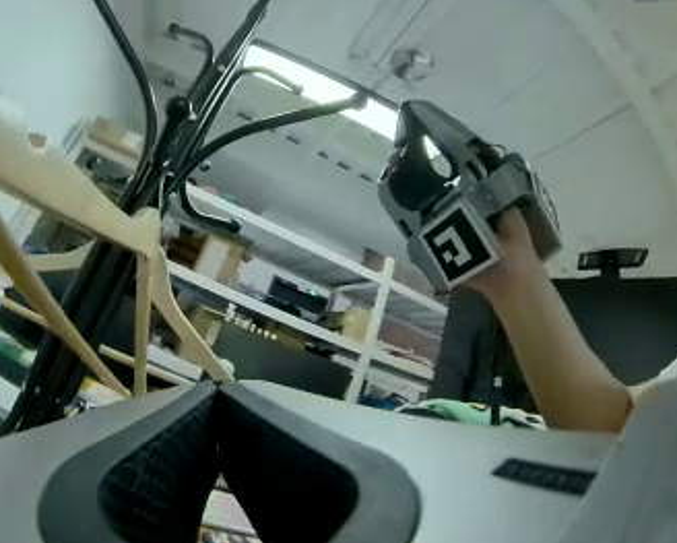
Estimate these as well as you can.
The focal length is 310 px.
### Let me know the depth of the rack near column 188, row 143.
292 millimeters.

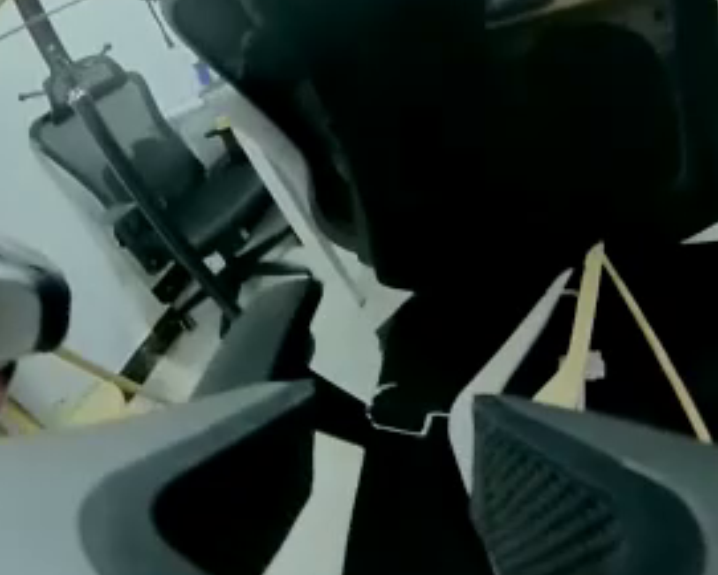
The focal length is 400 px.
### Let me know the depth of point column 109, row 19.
1479 millimeters.

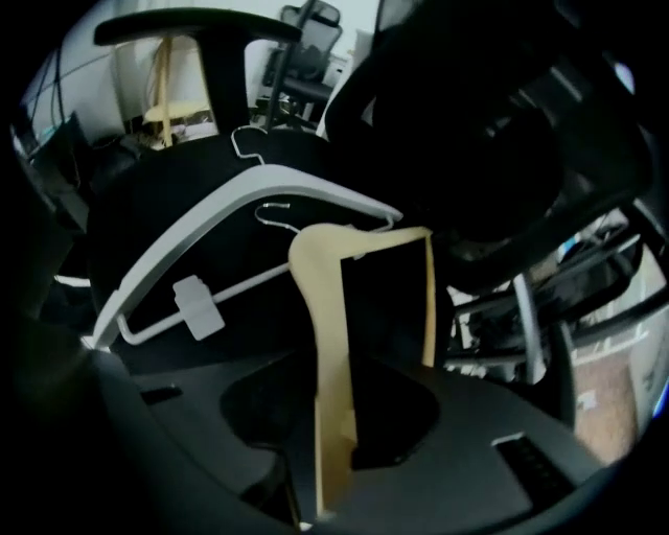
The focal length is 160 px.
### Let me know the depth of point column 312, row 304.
117 millimeters.

